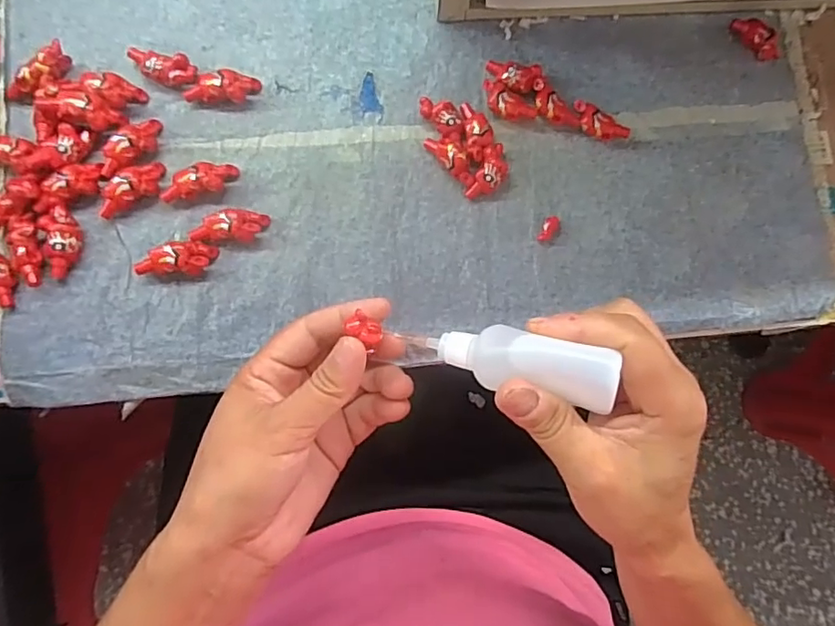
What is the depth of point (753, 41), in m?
0.374
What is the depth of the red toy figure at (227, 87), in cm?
33.5
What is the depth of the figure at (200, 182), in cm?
32.5
